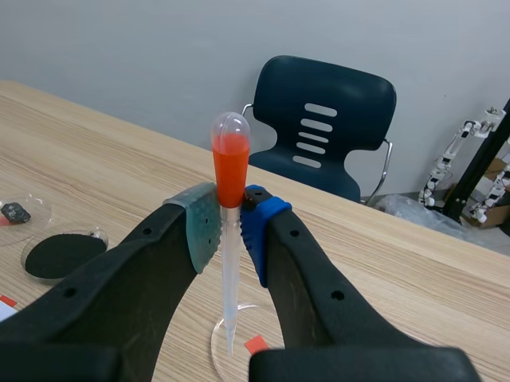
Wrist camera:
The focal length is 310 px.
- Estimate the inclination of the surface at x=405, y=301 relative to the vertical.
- roughly 90°
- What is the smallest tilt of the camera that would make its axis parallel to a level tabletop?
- roughly 38°
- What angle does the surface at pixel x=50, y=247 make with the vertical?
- roughly 85°
